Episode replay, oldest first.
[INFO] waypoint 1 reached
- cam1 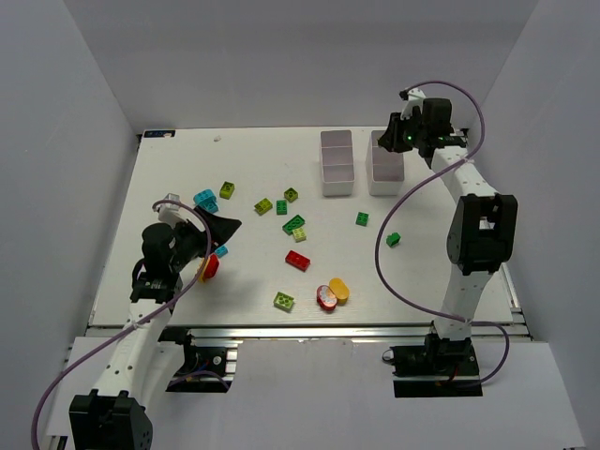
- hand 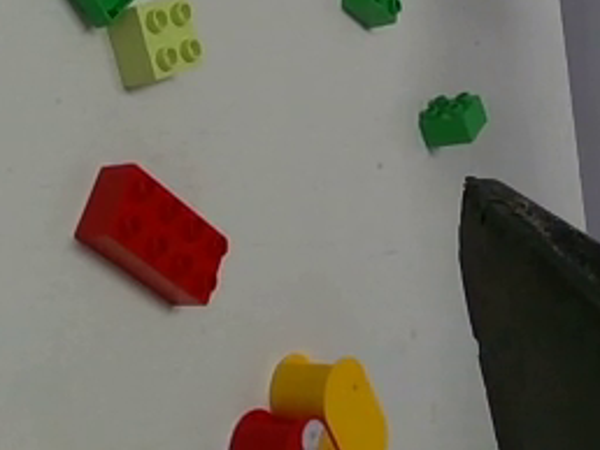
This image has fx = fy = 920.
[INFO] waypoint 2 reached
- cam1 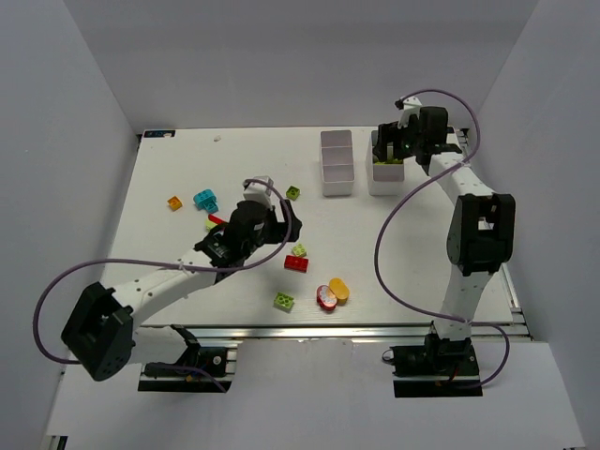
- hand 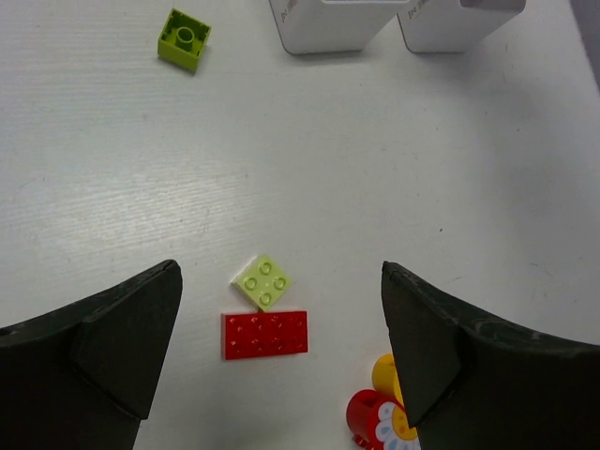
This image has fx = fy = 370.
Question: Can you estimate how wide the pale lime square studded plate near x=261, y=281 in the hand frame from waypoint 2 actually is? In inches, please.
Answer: 1.3

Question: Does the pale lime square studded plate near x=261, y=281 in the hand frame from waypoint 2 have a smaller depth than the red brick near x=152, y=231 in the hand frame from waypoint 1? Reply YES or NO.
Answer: YES

